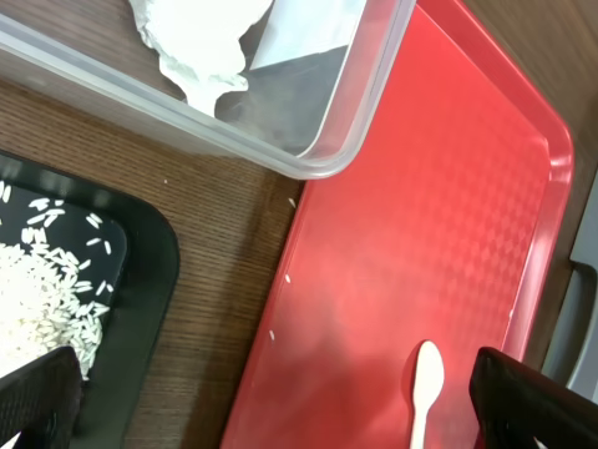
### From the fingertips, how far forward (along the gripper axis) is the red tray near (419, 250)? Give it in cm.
18.6 cm.

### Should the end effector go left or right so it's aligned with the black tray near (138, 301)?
Left.

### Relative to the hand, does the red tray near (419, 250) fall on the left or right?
Right.

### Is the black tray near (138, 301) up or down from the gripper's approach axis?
Down.

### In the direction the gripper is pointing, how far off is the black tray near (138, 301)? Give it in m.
0.069 m.

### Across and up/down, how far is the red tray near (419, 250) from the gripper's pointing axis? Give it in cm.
Right 10.2 cm, then down 7.4 cm.

